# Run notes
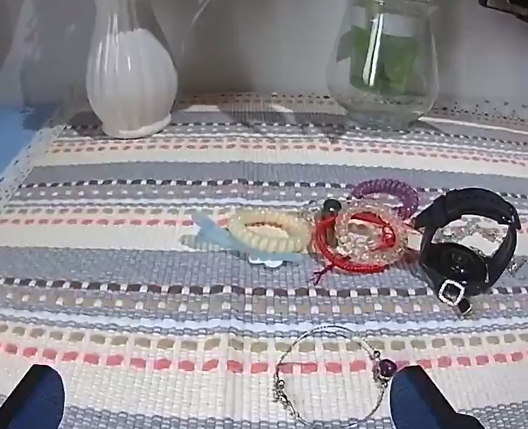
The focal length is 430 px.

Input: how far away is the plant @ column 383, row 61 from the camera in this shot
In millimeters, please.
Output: Around 425 mm
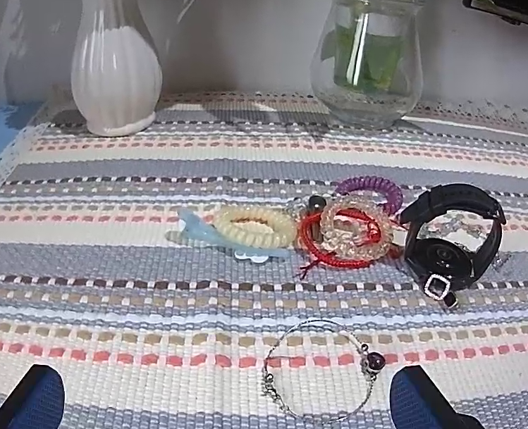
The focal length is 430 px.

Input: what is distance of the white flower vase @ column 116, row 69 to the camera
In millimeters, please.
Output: Around 380 mm
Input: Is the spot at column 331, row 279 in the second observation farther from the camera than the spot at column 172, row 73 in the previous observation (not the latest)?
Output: No
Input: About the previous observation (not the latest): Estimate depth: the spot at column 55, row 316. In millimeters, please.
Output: Around 234 mm
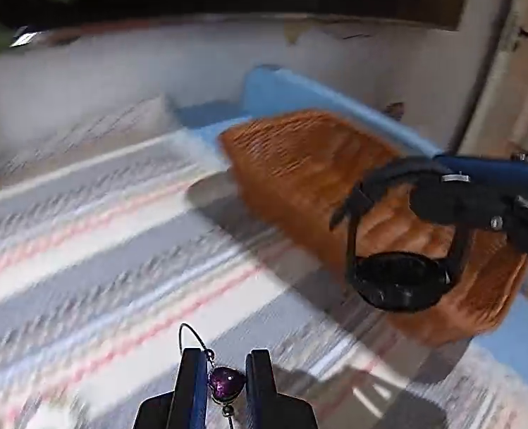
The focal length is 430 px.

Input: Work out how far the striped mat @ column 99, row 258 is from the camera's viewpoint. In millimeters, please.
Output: Around 339 mm
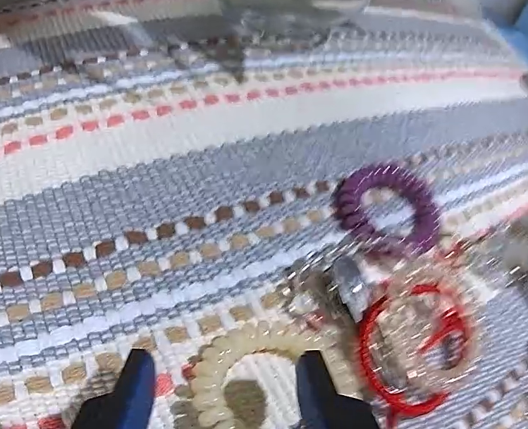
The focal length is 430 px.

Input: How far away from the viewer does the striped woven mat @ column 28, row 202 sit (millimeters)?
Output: Around 160 mm
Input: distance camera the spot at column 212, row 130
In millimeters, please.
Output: Around 211 mm
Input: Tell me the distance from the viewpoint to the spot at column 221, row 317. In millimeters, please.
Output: Around 153 mm
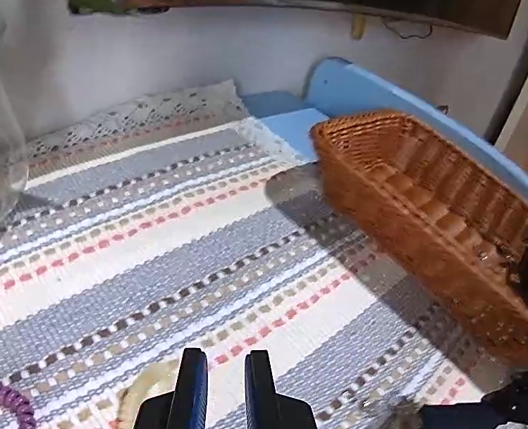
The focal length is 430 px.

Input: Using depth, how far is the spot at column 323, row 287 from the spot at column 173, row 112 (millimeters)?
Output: Around 263 mm
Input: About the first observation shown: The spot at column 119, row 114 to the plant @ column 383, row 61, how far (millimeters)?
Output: Around 275 mm
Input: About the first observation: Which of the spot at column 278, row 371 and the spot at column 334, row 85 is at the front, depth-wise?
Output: The spot at column 278, row 371
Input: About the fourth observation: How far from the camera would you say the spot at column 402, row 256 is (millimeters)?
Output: Around 192 mm
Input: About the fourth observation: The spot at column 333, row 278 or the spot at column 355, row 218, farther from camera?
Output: The spot at column 355, row 218
